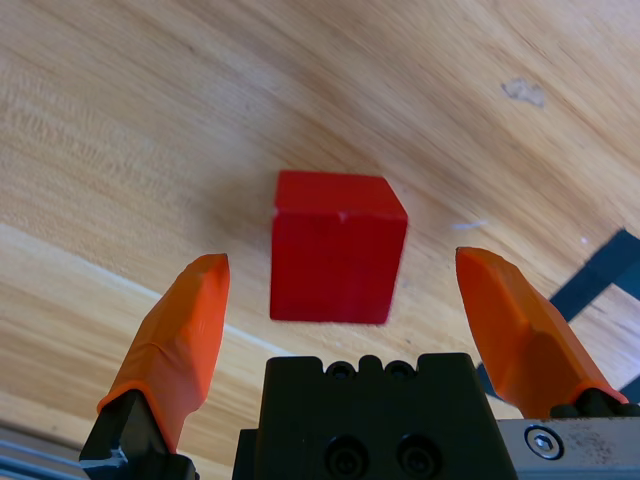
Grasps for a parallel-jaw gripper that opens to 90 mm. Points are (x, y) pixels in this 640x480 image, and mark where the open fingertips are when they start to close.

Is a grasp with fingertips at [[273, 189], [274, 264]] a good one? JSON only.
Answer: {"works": false, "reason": "too_narrow"}

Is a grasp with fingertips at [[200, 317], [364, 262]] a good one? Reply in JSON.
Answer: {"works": false, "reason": "finger_hits_object"}

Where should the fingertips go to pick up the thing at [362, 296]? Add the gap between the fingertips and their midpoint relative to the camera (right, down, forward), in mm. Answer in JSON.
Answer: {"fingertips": [[243, 224], [410, 235]], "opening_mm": 62, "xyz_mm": [4, -5, 145]}

